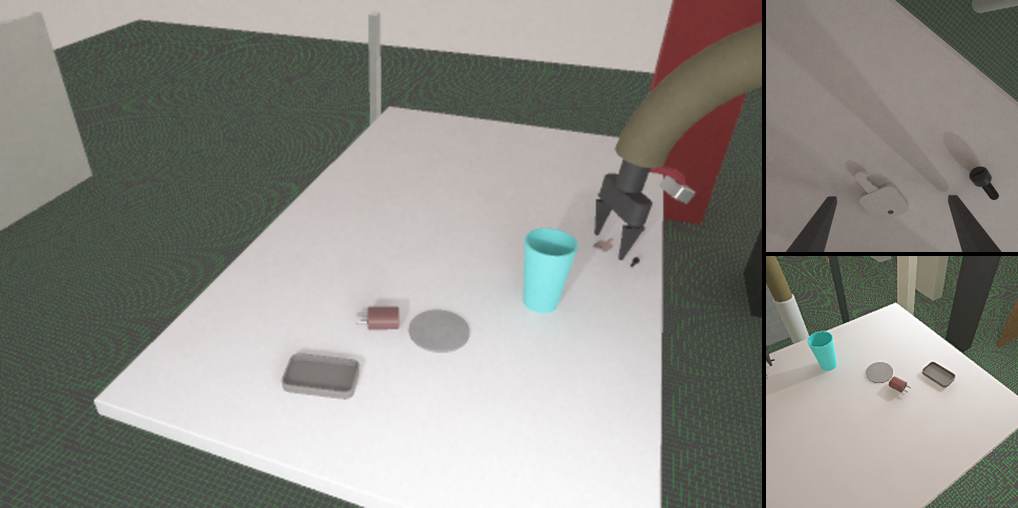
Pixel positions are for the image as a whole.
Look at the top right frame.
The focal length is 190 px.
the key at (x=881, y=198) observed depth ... 12 cm.
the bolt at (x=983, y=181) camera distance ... 11 cm.
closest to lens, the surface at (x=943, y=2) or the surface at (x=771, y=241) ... The surface at (x=771, y=241).
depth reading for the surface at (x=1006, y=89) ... 105 cm.
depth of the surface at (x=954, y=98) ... 10 cm.
